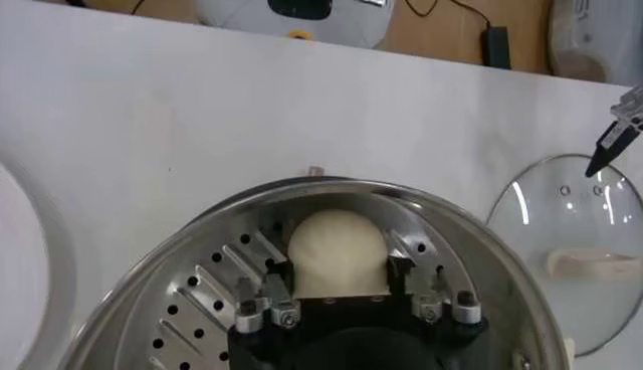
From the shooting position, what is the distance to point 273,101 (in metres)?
0.373

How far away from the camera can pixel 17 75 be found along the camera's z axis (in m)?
0.319

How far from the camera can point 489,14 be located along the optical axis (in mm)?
1267

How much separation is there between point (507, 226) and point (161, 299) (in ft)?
1.308

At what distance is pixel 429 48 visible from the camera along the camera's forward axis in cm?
121.8

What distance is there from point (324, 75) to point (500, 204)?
27.4 cm

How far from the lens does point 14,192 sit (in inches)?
12.29

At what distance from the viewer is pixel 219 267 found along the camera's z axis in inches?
8.85

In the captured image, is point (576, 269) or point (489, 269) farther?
point (576, 269)

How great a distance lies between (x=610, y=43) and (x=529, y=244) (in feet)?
3.754

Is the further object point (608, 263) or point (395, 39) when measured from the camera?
point (395, 39)

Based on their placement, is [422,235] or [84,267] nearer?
[422,235]

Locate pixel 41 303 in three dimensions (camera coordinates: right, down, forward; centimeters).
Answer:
(-27.5, 11.1, 32.1)

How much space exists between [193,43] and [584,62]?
1.403m

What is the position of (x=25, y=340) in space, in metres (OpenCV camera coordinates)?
(-0.290, 0.146, 0.320)

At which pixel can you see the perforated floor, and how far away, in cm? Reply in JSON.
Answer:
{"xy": [197, 301], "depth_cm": 22.4}

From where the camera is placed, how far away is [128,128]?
34.5 centimetres

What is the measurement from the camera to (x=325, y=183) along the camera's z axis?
6.53 inches
